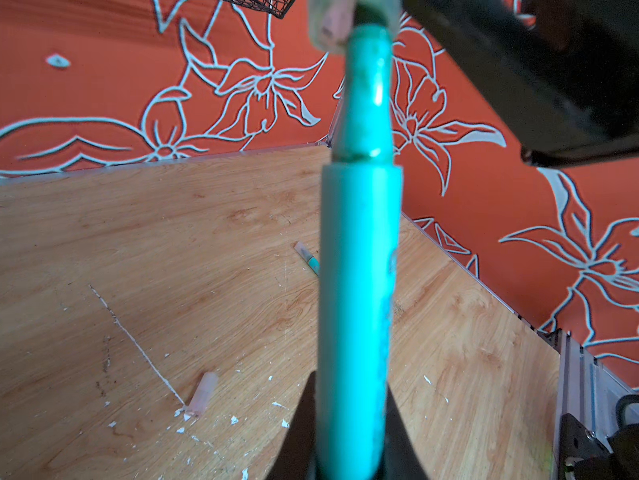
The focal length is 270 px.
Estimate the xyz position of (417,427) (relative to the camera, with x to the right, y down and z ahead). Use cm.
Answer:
(12.2, 21.5, 32.9)

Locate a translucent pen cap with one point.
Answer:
[324,25]

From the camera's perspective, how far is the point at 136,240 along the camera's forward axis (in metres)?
0.380

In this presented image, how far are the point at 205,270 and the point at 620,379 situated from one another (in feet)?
2.684

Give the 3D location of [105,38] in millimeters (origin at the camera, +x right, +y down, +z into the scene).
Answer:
(-280, -248, 370)

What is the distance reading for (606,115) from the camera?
0.055m

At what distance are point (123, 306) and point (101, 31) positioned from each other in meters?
0.330

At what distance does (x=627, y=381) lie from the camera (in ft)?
1.663

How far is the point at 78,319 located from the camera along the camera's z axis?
301 mm

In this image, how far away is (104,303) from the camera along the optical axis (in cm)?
31.9

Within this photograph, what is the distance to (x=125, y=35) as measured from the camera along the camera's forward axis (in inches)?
14.93

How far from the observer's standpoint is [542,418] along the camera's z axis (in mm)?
390

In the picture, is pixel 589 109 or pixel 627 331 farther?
pixel 627 331

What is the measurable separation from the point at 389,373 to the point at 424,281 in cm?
21.0

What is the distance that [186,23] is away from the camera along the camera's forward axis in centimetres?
41.1

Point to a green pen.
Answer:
(359, 291)

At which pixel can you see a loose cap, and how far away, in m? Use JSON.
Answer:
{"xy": [203, 392], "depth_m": 0.285}

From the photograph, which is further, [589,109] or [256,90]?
[256,90]

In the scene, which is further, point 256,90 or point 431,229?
point 431,229

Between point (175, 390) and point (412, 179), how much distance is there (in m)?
0.637
